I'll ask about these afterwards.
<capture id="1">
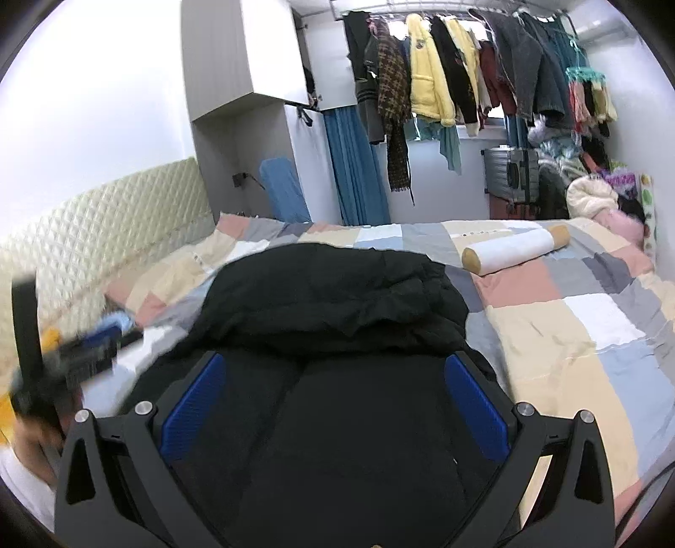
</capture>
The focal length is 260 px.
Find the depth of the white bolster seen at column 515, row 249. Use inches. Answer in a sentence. The white bolster seen at column 515, row 249 is at a depth of 20.8 in.
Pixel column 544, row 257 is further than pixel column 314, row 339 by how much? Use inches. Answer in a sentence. Relative to pixel column 314, row 339, pixel column 544, row 257 is further back by 7.4 in.
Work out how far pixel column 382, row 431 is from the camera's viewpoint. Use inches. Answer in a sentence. The camera depth at pixel column 382, row 431 is 9.5 in.
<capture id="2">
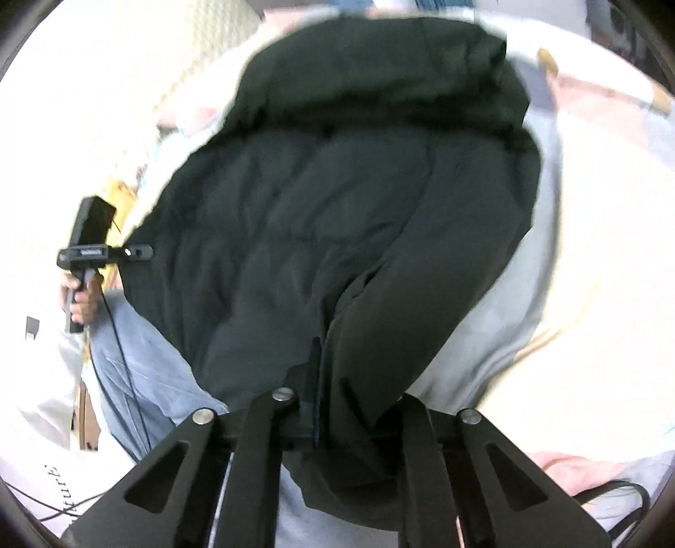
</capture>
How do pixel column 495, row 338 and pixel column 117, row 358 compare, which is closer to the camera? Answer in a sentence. Of pixel column 495, row 338 and pixel column 117, row 358, the camera is closer to pixel column 495, row 338.
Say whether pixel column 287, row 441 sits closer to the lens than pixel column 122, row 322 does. yep
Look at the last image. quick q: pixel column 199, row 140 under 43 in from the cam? yep
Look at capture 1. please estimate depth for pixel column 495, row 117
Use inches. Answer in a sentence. The depth of pixel column 495, row 117 is 65.5 in.
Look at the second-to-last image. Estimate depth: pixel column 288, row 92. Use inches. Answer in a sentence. The camera is separated from pixel column 288, row 92 by 53.2 in.
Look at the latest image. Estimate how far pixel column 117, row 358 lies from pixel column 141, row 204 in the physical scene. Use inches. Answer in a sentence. The actual distance between pixel column 141, row 204 and pixel column 117, row 358 is close to 22.6 in.
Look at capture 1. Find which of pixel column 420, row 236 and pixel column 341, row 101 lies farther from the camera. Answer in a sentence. When pixel column 420, row 236 and pixel column 341, row 101 are compared by camera distance, the farther is pixel column 341, row 101.
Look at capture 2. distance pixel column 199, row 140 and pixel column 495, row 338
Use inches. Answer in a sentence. The estimated distance from pixel column 495, row 338 to pixel column 199, row 140 is 32.3 in.
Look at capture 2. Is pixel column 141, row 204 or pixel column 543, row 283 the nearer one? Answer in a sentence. For pixel column 141, row 204 versus pixel column 543, row 283, closer to the camera is pixel column 543, row 283.
